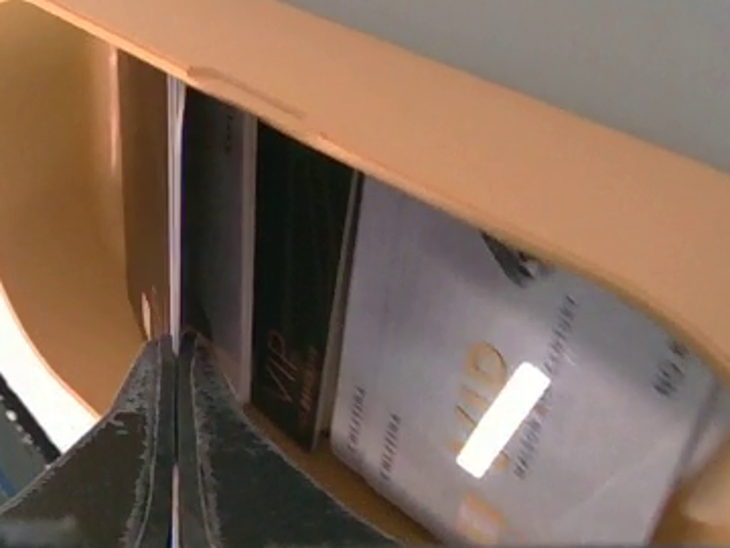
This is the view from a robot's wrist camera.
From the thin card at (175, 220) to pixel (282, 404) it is 50 mm.
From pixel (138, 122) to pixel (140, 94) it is 8 mm.
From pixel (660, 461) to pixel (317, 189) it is 73 mm.
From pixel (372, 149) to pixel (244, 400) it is 103 mm.
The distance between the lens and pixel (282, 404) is 201 mm.
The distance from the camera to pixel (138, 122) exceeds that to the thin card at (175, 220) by 28 mm.
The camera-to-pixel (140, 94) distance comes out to 207 mm.
